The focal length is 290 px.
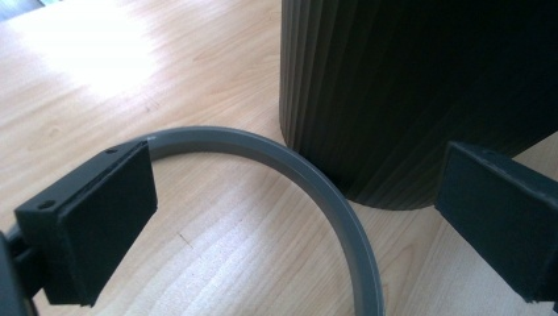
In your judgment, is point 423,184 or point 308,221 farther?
point 308,221

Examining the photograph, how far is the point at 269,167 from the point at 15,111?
0.25m

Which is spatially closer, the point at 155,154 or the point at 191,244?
the point at 191,244

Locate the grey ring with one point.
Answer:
[329, 198]

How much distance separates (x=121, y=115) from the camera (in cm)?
27.6

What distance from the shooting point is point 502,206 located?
69 mm

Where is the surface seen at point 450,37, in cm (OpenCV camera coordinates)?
(6.4, -4.5, 10.6)

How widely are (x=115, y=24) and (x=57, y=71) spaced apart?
9.6 centimetres

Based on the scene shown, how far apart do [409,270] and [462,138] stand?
0.384 ft

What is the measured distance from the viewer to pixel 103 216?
66 millimetres

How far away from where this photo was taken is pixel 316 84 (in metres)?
0.18

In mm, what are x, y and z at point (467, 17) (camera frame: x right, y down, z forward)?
(66, -49, 99)

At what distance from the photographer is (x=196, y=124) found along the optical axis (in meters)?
0.28

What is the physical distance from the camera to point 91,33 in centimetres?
34.1

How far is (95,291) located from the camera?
0.06 metres

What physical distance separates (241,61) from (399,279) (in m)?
0.27

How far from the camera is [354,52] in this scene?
0.450 feet
